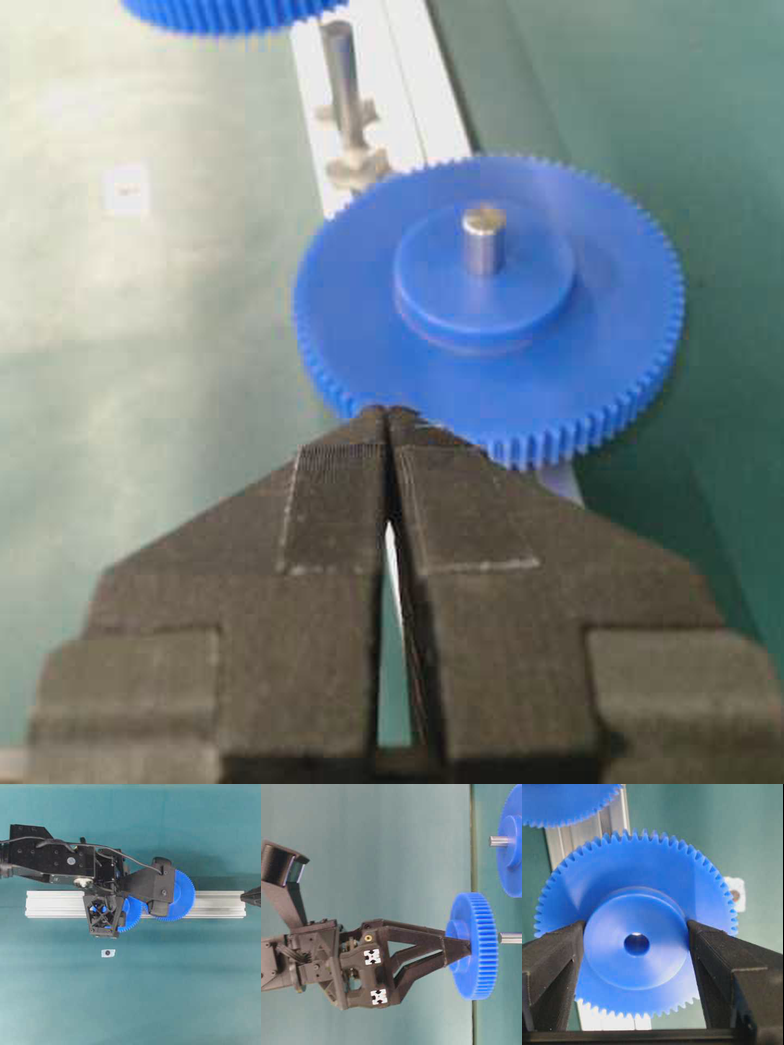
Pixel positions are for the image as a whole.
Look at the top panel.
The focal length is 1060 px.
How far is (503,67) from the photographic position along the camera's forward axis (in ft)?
1.510

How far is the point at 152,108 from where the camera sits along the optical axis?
0.467 m

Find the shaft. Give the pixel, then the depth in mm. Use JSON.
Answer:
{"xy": [338, 74], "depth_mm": 377}

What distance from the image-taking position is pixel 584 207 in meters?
0.340

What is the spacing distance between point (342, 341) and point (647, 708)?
24.6 cm

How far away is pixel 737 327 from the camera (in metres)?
0.368

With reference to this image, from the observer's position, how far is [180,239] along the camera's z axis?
0.417 metres

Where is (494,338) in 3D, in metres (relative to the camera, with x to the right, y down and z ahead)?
(0.029, -0.015, 0.302)

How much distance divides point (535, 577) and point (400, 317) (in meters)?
0.231

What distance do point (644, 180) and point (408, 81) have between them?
102 mm

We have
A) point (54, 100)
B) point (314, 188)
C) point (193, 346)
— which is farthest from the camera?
point (54, 100)

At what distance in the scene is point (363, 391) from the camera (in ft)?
1.003

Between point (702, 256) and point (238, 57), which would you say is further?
point (238, 57)

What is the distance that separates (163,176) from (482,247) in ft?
0.620

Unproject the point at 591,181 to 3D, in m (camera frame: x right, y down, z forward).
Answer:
(0.065, -0.068, 0.347)

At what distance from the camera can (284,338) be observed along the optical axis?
0.382 metres

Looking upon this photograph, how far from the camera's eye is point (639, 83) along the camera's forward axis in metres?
0.447

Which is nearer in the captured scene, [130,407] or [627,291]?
[627,291]

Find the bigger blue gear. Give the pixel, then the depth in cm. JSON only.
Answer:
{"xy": [490, 309], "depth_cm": 30.5}
